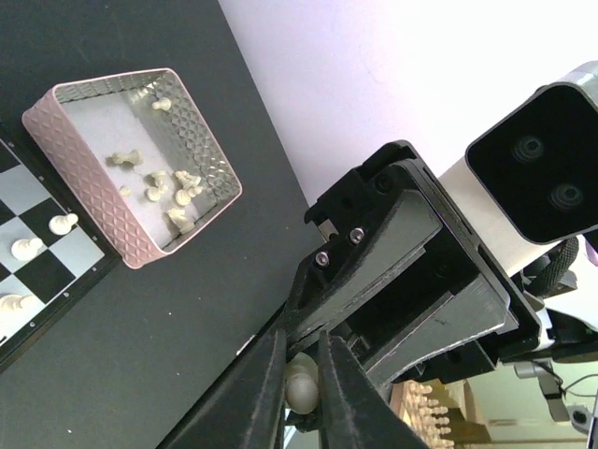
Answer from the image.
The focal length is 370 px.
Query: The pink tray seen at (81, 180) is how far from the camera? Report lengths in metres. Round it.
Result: 0.32 metres
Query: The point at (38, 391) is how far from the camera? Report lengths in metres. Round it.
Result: 0.26 metres
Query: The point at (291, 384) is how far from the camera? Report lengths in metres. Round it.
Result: 0.08 metres
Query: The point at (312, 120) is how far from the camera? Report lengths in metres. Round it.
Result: 0.74 metres
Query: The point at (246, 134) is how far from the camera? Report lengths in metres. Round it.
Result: 0.62 metres
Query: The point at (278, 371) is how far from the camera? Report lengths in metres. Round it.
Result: 0.07 metres
